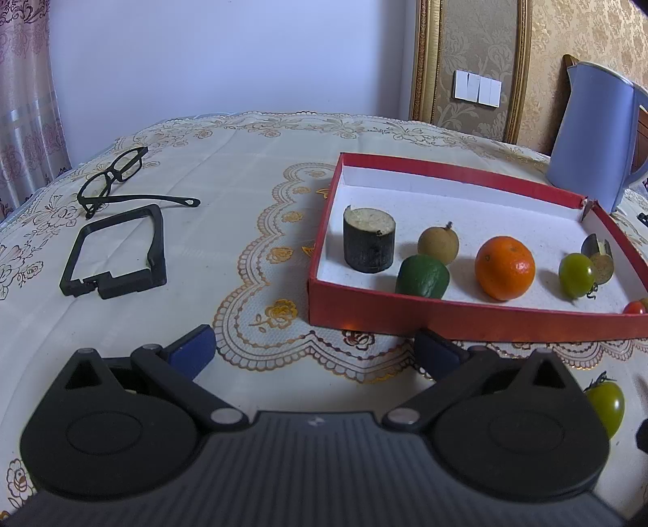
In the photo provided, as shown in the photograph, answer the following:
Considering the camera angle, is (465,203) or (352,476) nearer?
(352,476)

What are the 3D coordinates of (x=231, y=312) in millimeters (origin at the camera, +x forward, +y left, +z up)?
(167, 48, -32)

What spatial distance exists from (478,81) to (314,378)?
92.9cm

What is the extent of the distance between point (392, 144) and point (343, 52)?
52.4cm

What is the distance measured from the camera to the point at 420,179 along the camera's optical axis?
27.7cm

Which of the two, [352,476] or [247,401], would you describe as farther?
[247,401]

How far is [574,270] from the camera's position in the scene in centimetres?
16.0

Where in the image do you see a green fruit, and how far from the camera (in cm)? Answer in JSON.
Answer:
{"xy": [423, 278], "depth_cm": 15.2}

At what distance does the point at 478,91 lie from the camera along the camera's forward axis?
704 mm

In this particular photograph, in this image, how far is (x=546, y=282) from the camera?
0.184 meters

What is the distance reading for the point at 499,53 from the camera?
0.629 metres

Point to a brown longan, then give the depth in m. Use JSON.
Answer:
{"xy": [438, 243], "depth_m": 0.182}

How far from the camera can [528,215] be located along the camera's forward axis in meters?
0.261

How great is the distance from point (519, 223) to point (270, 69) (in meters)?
0.784

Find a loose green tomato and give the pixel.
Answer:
[606, 401]

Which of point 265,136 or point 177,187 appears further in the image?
point 265,136

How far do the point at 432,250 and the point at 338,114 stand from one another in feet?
1.571

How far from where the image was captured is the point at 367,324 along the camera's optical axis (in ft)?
0.487

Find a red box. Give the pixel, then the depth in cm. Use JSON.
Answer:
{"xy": [466, 320], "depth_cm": 13.4}

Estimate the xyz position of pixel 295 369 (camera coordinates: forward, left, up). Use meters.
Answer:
(0.137, 0.010, -0.054)

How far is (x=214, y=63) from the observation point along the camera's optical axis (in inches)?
28.29

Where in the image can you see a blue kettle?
(591, 138)
